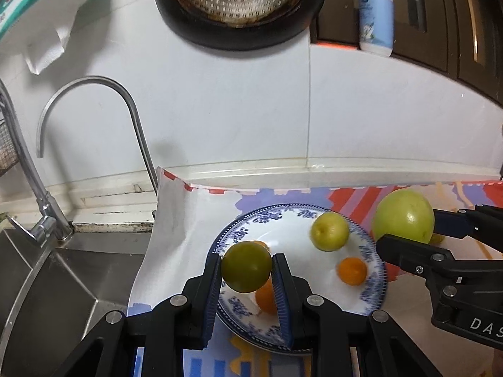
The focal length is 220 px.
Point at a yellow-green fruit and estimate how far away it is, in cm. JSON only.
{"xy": [330, 231], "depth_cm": 24.5}
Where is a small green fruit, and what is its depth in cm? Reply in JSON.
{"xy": [246, 266], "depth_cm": 11.0}
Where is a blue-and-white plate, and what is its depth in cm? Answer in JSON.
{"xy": [373, 279], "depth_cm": 21.5}
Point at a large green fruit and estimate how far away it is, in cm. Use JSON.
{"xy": [404, 216], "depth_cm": 11.2}
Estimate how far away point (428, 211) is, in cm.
10.6
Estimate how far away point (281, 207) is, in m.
0.331
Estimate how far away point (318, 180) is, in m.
0.362
